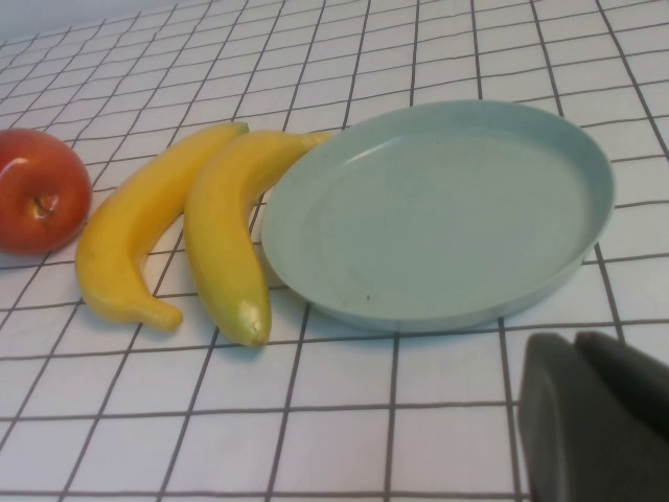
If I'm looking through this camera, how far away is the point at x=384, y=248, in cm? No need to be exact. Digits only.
33
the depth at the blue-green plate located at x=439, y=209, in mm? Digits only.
339
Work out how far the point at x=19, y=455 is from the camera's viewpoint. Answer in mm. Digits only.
308
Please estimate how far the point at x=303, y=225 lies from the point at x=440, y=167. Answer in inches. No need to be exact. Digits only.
3
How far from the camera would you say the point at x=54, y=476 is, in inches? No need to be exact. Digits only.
12
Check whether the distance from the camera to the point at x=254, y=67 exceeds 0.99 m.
Nope
